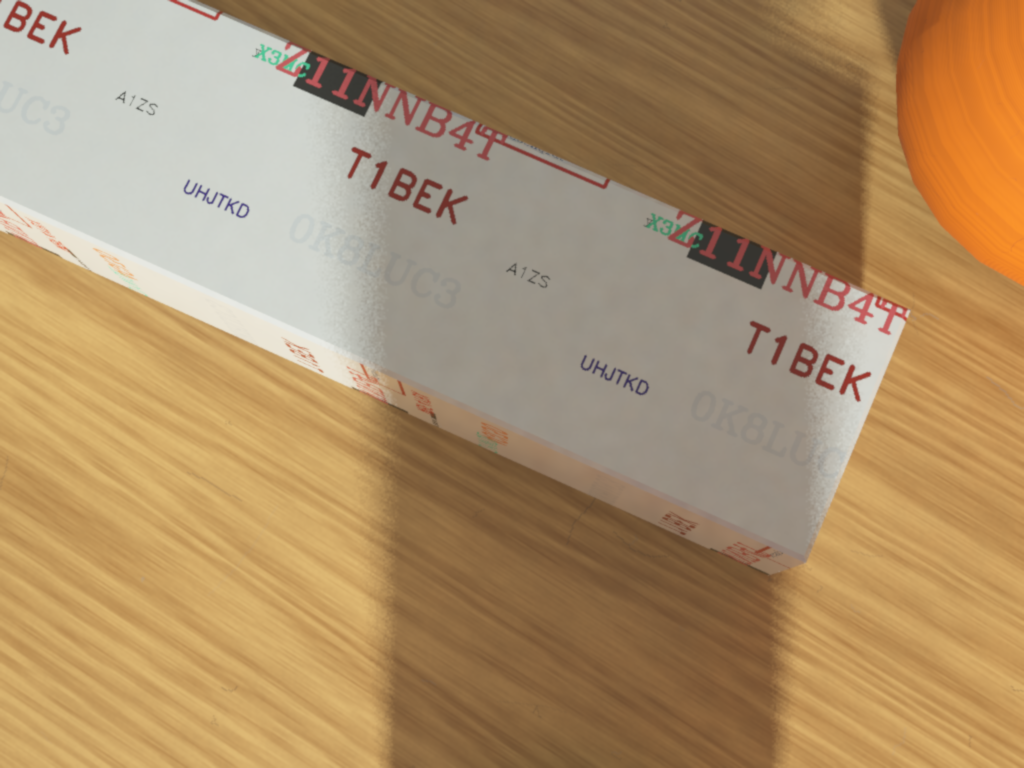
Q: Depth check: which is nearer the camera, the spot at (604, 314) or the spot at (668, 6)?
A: the spot at (604, 314)
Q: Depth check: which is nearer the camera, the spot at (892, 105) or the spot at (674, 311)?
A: the spot at (674, 311)
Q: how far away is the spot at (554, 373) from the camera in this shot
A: 23.0 centimeters
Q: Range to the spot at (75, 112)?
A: 23.8 centimeters
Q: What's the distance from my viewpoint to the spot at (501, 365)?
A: 23.0 centimeters
